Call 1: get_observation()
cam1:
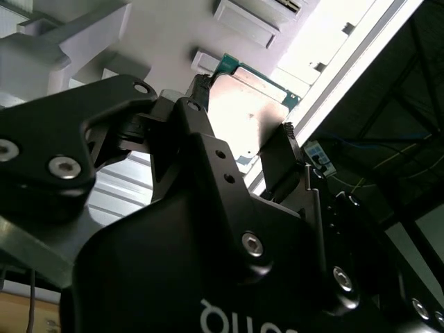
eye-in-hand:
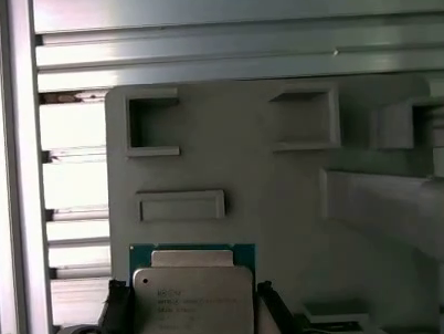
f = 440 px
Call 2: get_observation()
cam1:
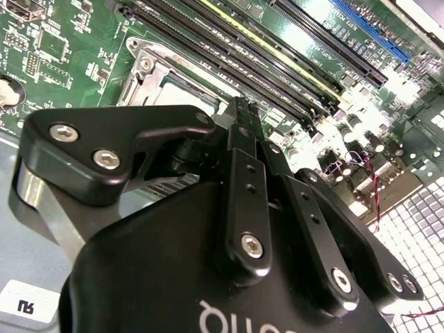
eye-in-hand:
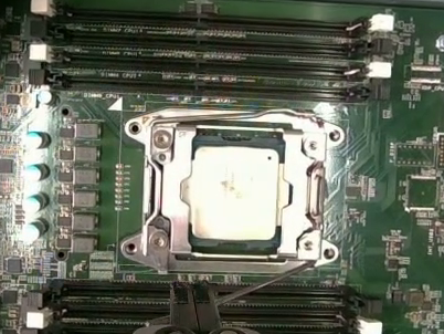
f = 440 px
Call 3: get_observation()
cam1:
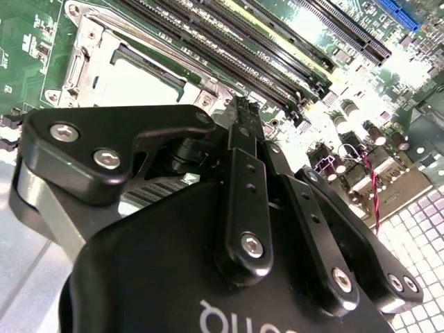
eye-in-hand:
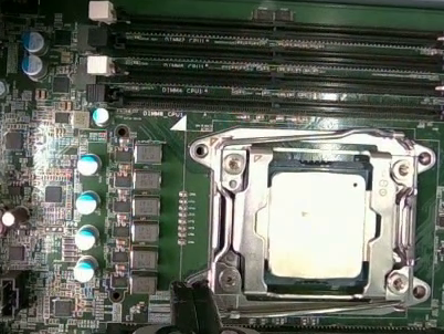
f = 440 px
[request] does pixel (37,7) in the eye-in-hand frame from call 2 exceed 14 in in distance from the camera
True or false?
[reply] False.
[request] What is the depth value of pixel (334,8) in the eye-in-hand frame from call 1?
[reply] About 12.0 in.
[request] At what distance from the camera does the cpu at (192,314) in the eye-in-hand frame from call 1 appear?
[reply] About 6.0 in.
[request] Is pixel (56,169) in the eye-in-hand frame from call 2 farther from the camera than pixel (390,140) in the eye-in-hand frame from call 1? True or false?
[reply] False.
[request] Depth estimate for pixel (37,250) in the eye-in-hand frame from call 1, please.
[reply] About 11.2 in.
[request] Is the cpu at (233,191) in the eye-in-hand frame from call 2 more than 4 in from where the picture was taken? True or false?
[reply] True.
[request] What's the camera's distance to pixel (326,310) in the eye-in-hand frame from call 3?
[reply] About 7.5 in.
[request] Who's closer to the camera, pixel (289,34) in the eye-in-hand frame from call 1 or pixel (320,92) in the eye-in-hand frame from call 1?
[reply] Pixel (320,92) in the eye-in-hand frame from call 1.
